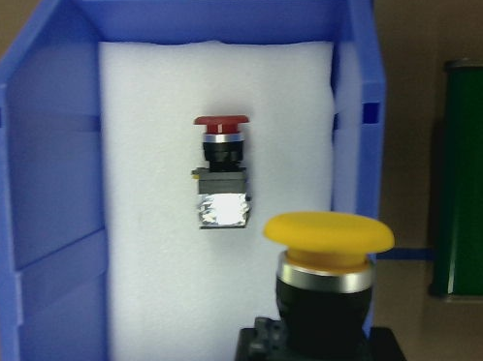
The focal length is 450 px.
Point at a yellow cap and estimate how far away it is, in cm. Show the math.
Position in the image: (326, 241)
Opposite edges: (281, 242), (393, 242)
Apparent size = 393 - 281 = 112 px
Real size ~ 3.4 cm
Depth = focal length * real size / apparent size = 450 * 3.4 / 112 = 13.7 cm
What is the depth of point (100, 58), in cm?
30.6
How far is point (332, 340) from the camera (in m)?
0.129
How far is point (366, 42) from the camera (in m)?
0.238
